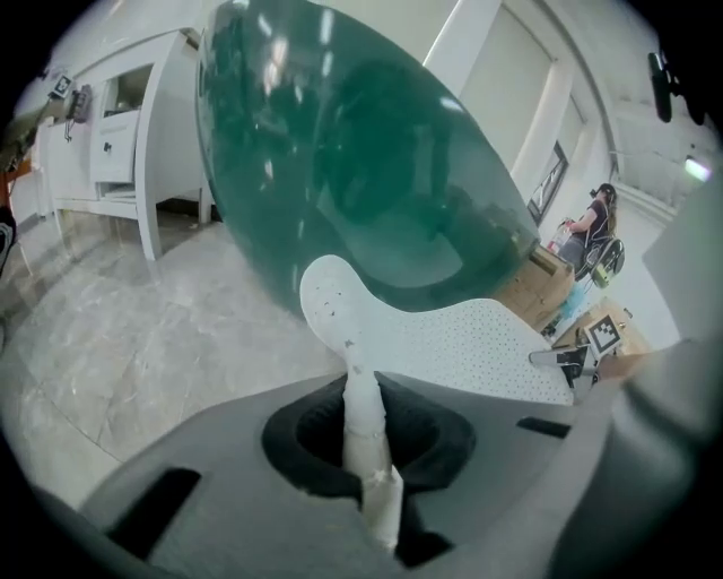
Q1. does pixel (x=269, y=313) sit closer to the lens than pixel (x=246, y=339) does
Answer yes or no.
A1. No.

Q2. does pixel (x=232, y=277) sit closer to the lens than pixel (x=261, y=382) does
Answer yes or no.
A2. No.

Q3. does pixel (x=286, y=311) sit closer to the lens than pixel (x=295, y=352) does
Answer yes or no.
A3. No.

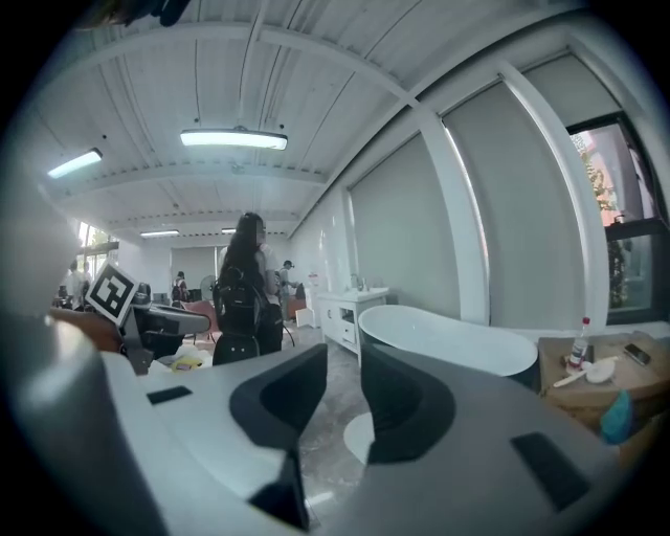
Q4. does pixel (x=208, y=271) sit closer to the lens than pixel (x=348, y=371) does
Answer yes or no.
A4. No.

Q5. does pixel (x=378, y=176) sit closer to the lens than pixel (x=450, y=191) does
Answer yes or no.
A5. No.

Q6. does pixel (x=420, y=164) sit closer to the lens than pixel (x=338, y=243) does
Answer yes or no.
A6. Yes.

